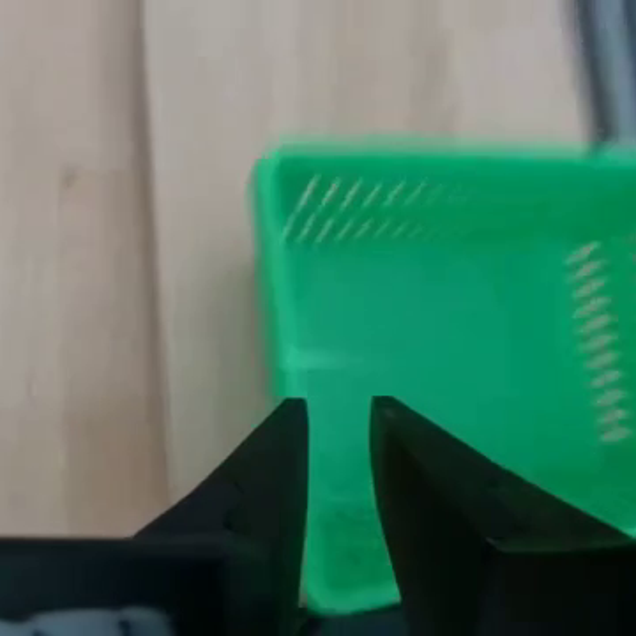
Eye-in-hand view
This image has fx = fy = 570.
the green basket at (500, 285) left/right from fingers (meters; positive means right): 0.07
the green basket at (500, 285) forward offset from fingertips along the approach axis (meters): 0.11
